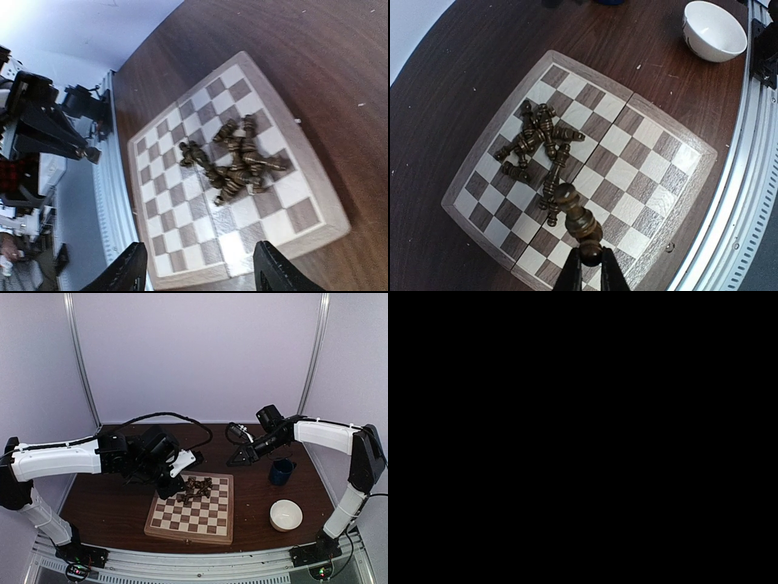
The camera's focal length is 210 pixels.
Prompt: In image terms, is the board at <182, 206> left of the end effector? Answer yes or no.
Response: Yes.

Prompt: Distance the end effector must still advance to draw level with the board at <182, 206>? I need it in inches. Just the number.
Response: 6.2

